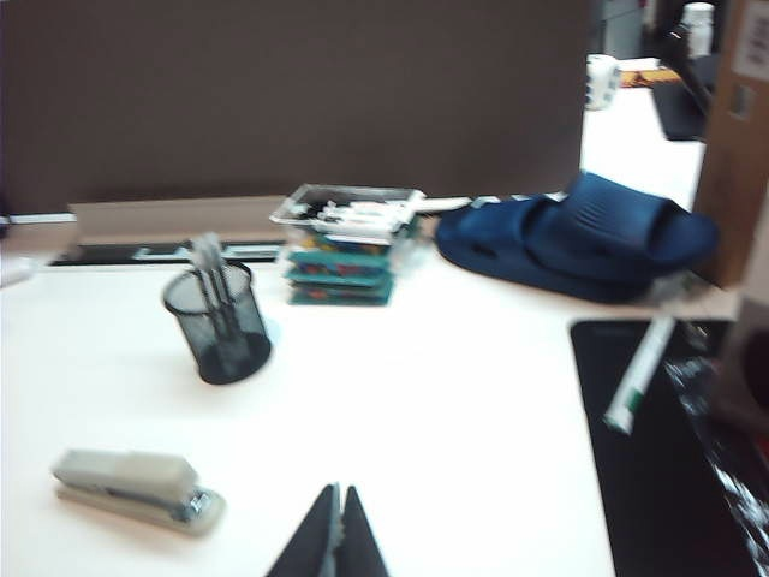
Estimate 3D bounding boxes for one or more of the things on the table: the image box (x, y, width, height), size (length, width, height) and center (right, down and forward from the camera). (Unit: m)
- beige stapler: [53, 450, 172, 85], [0.152, 0.031, 0.059], [-0.211, 0.159, 0.454] m

